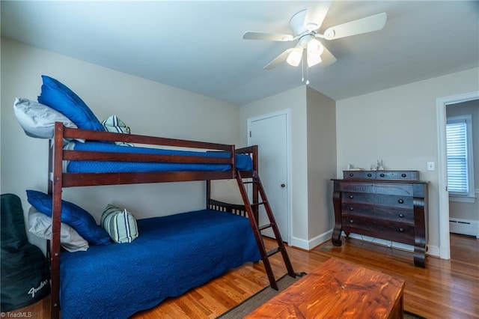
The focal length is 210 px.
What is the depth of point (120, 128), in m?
1.854
